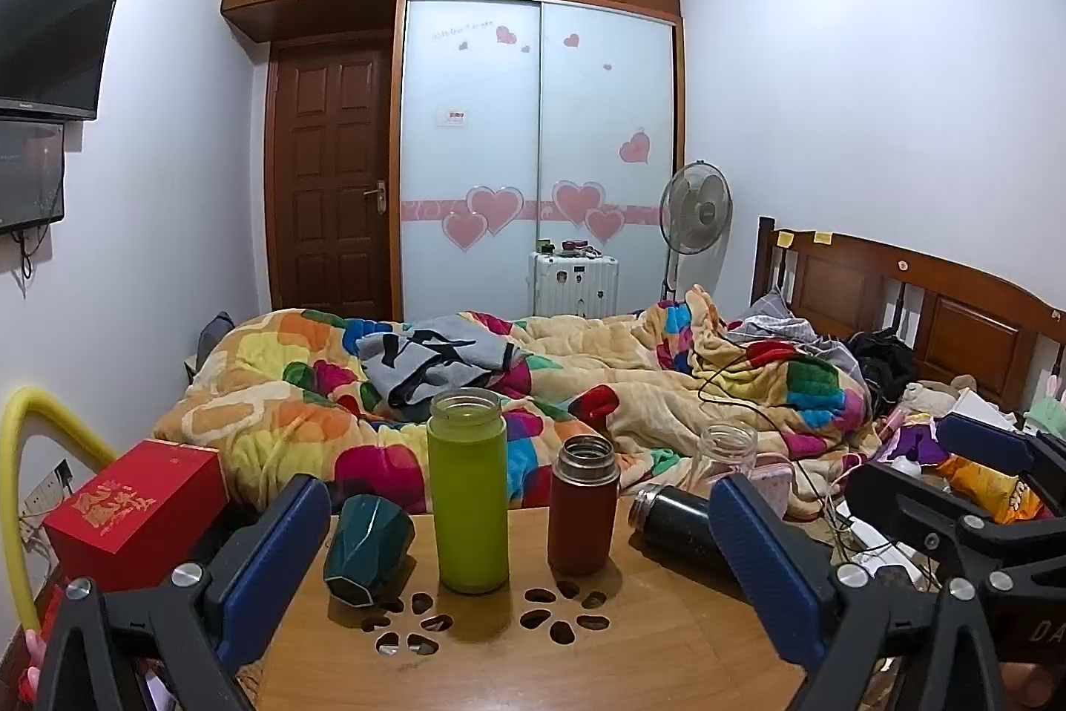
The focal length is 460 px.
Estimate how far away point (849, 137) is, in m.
1.158
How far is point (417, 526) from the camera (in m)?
0.460
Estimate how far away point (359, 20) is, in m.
2.098
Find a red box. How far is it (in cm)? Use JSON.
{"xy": [168, 516], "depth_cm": 41.1}
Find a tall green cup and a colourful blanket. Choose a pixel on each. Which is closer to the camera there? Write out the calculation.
Tall green cup: pixel (468, 433), depth: about 32.5 cm
Colourful blanket: pixel (283, 395), depth: about 73.2 cm
Depths: 32.5 < 73.2
Closer to the camera: tall green cup
